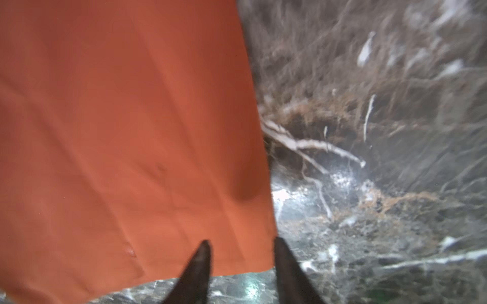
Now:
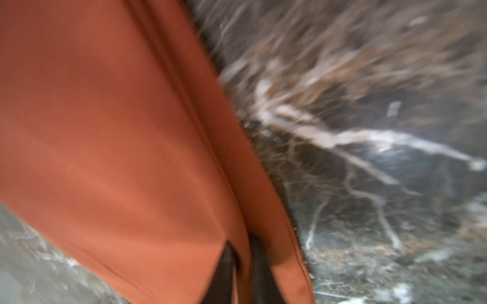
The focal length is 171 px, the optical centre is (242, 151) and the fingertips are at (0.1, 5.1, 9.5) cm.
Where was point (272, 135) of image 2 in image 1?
[262, 138]
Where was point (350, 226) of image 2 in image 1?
[304, 202]
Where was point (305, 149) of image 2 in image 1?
[280, 148]
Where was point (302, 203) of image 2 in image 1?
[276, 185]
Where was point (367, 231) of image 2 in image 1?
[313, 205]
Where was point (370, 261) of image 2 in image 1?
[314, 228]
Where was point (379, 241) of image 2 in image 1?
[319, 212]
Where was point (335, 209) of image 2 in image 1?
[295, 190]
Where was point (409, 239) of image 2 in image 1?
[335, 210]
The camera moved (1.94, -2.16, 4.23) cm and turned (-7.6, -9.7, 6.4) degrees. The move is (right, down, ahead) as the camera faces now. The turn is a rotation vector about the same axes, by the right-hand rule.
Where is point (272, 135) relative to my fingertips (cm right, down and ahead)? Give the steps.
In image 1: (262, 138)
Lens distortion: small
Corrected for the turn = (262, 138) rotated by (7.6, 9.7, -6.4) degrees = (290, 110)
Parallax in y = 110 - 135 = -25 px
Pixels from centre = 110 - 151 = -41 px
Depth = (focal length · move down - pixels from centre · move ahead) / parallax = (171 · (-2.16) - (-41) · 4.23) / (-25) = (-369.36 - (-173.43)) / (-25) = -195.93 / (-25) = 7.8 cm
Right of the camera = (x - centre x) · depth / focal length = (272 - 242) · 7.8 / 171 = 1.4 cm
Down from the camera = (y - centre y) · depth / focal length = (135 - 151) · 7.8 / 171 = -0.7 cm
Offset = (right, down, depth) - fingertips = (1.4, -0.7, 7.8) - (0.1, 5.1, 9.5) = (1.3, -5.8, -1.7) cm
If I closed now, would that point be between the fingertips? no
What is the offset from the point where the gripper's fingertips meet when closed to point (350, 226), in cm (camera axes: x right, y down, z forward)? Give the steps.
In image 1: (304, 202)
Lens distortion: small
Corrected for the turn = (304, 202) rotated by (7.6, 9.7, -6.4) degrees = (341, 172)
Parallax in y = 172 - 226 = -54 px
Pixels from centre = 172 - 151 = 21 px
Depth = (focal length · move down - pixels from centre · move ahead) / parallax = (171 · (-2.16) - 21 · 4.23) / (-54) = (-369.36 - 88.83) / (-54) = -458.19 / (-54) = 8.5 cm
Right of the camera ≈ 5.4 cm
Down from the camera ≈ 3.5 cm
Offset = (right, down, depth) - fingertips = (5.4, 3.5, 8.5) - (0.1, 5.1, 9.5) = (5.3, -1.6, -1.0) cm
If I closed now, would that point be between the fingertips? no
